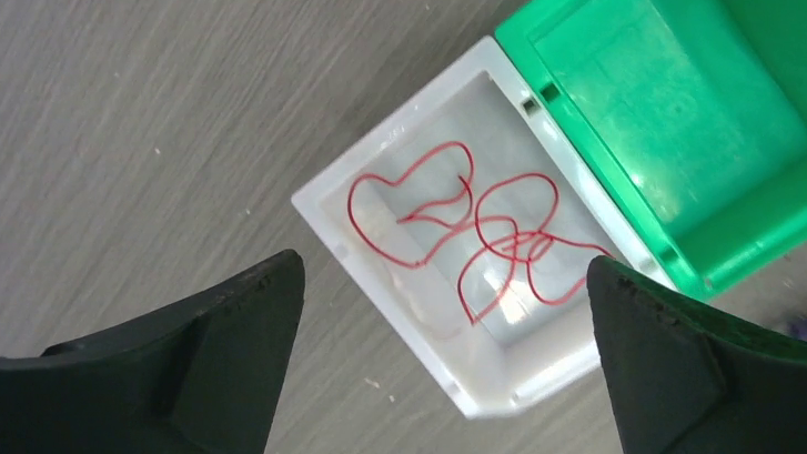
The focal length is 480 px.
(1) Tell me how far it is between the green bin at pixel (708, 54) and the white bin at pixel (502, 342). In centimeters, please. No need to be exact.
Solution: Around 21 cm, point to point.
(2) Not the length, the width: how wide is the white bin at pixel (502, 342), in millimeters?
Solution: Best guess: 119 mm.
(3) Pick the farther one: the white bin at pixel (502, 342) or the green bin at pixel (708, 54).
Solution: The white bin is the more distant one.
